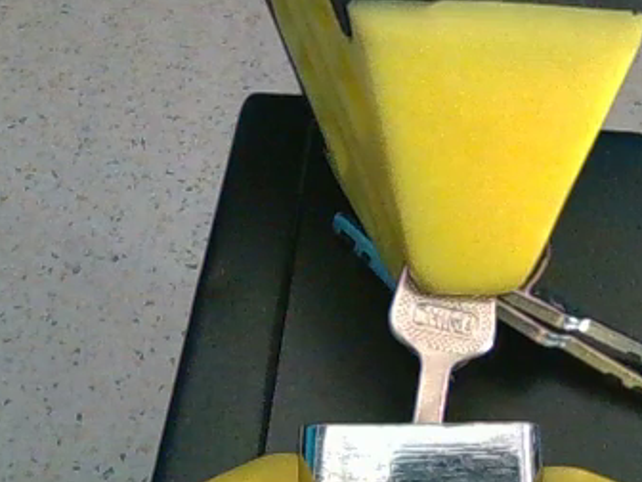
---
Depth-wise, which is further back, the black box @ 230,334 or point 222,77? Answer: Point 222,77.
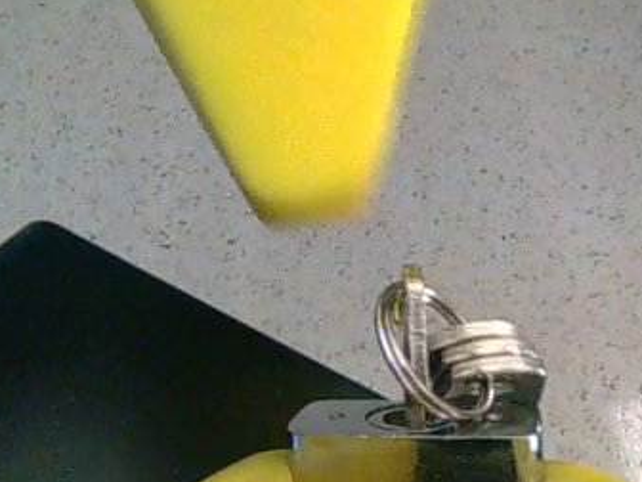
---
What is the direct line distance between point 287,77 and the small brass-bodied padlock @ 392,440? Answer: Roughly 42 millimetres.
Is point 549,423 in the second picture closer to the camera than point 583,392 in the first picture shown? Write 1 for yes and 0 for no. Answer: 0
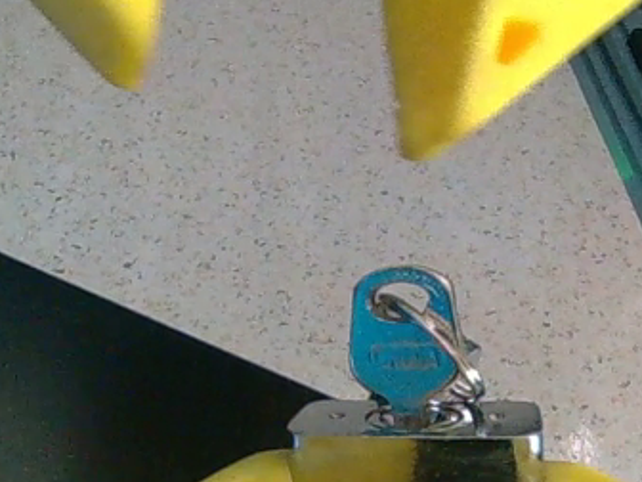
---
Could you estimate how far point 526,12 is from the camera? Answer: Roughly 85 millimetres.
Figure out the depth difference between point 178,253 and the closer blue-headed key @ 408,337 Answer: Roughly 301 millimetres.
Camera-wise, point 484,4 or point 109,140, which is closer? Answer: Point 484,4.
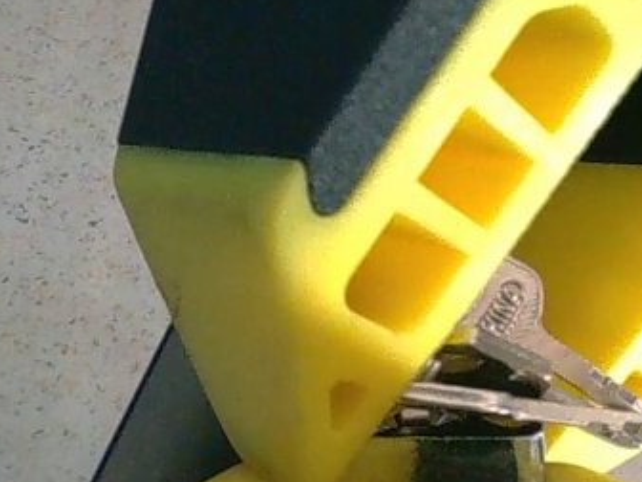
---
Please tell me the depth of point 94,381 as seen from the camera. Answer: Roughly 335 millimetres.
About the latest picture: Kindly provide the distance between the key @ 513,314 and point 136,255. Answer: Roughly 310 millimetres.
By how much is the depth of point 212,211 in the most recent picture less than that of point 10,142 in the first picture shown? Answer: 342 millimetres.
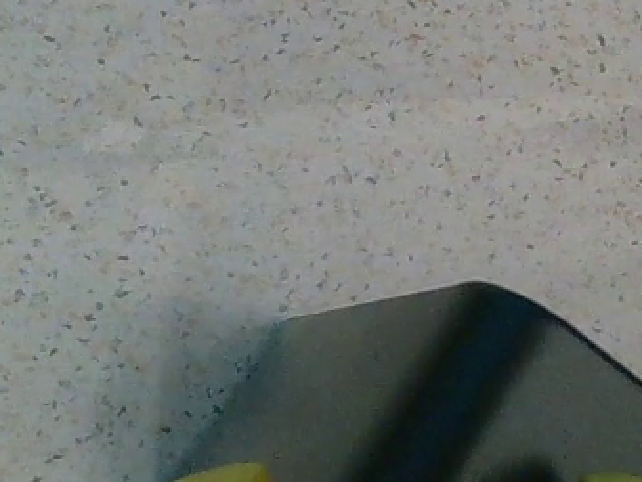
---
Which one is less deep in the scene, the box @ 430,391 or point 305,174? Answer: The box @ 430,391.
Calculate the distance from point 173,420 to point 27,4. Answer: Roughly 145 millimetres.
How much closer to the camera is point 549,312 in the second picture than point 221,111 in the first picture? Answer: 59 millimetres.
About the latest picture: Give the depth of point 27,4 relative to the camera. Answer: Roughly 257 millimetres.
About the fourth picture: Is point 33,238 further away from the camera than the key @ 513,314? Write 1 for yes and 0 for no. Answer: 1
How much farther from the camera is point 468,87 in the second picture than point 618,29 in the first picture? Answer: 375 millimetres.
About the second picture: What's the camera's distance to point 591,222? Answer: Roughly 390 millimetres.
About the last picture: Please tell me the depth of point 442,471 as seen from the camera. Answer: Roughly 94 millimetres.
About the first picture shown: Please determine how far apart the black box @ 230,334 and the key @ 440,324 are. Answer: Roughly 40 millimetres.
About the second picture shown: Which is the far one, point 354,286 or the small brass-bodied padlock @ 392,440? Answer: Point 354,286.
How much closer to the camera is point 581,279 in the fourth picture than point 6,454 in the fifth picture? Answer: 143 millimetres.
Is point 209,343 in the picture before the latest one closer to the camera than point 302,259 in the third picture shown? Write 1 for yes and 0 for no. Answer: 1
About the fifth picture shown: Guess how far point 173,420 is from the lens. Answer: Roughly 253 millimetres.
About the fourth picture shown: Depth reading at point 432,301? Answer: Roughly 70 millimetres.
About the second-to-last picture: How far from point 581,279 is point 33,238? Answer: Roughly 324 millimetres.
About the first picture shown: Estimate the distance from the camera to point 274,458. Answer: Roughly 92 millimetres.
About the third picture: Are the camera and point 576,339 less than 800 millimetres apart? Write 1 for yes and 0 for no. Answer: 1
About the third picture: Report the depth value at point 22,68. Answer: Roughly 471 millimetres.
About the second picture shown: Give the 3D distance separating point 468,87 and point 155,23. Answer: Roughly 400 millimetres.
